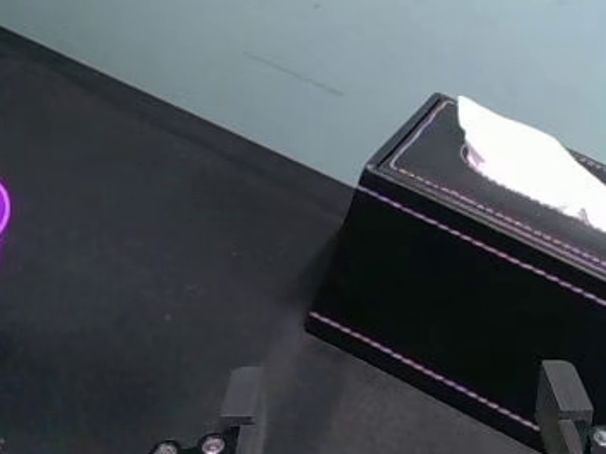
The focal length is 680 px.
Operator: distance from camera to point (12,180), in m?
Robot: It's about 0.368 m away.
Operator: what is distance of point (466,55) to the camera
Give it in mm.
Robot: Its depth is about 630 mm.
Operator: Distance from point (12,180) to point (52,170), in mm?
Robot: Looks like 23 mm.
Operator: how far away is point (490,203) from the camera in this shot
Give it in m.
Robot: It's roughly 0.284 m from the lens.
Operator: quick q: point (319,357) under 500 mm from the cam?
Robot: yes
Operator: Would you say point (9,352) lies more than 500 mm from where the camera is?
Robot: no
